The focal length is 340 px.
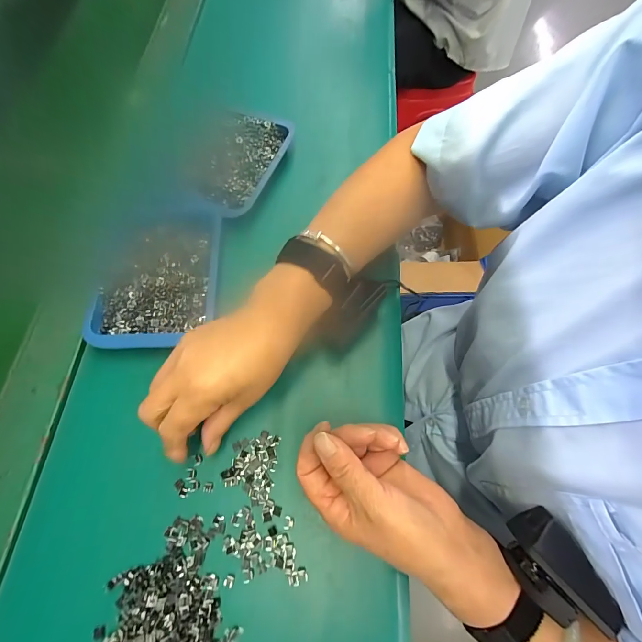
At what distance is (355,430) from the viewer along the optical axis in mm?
247

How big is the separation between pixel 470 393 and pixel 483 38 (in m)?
0.95

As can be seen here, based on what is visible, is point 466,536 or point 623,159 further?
point 466,536

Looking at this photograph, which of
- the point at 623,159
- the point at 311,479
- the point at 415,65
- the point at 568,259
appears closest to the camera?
the point at 623,159

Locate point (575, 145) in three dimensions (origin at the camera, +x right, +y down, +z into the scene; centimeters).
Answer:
(15.4, -10.6, 20.5)

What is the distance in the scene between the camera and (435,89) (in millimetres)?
971

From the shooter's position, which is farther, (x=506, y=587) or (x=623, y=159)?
(x=506, y=587)

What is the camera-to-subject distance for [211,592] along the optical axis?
9.82 inches

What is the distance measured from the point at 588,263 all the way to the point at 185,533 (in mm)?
339

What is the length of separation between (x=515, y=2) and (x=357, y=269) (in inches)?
36.11

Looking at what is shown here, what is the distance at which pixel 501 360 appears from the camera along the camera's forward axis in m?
0.27

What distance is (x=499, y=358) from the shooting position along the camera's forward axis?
0.885 ft

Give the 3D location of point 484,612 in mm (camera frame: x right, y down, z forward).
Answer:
(102, 182, 211)

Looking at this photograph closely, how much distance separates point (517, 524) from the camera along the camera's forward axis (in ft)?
0.75

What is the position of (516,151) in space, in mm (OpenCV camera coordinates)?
(132, -115, 229)

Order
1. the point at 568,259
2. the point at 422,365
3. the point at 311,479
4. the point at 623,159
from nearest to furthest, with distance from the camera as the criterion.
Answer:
the point at 623,159
the point at 568,259
the point at 311,479
the point at 422,365

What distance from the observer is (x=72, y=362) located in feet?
1.02

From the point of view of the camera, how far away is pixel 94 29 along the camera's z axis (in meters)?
0.61

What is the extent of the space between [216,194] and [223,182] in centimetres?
1.6

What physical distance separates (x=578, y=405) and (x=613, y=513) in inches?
2.28

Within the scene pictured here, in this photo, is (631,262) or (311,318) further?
(311,318)

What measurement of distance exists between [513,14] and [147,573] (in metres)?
1.21

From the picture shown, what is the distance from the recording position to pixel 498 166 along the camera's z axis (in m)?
0.24
